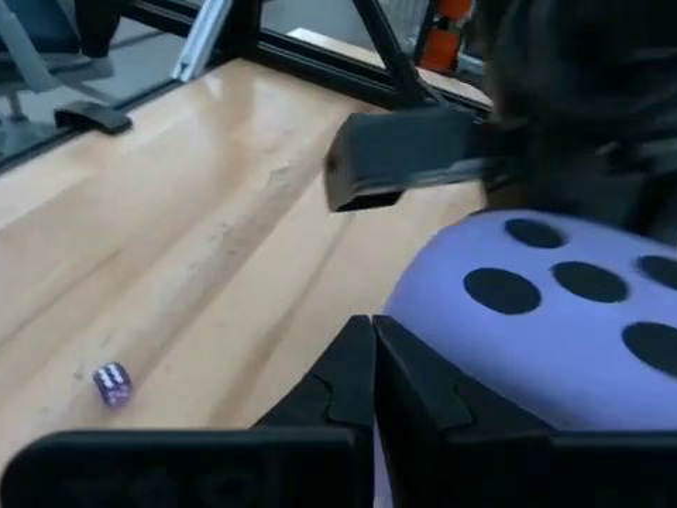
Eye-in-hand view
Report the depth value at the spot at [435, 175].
Approximately 15.2 centimeters.
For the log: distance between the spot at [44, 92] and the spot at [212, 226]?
About 21.0 centimeters, straight-line.
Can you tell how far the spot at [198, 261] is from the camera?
28.1 centimeters, roughly.
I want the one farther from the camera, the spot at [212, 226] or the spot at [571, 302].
The spot at [212, 226] is the more distant one.
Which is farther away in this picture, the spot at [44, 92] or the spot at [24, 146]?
The more distant is the spot at [44, 92].
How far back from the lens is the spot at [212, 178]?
Somewhere near 34.6 centimeters.
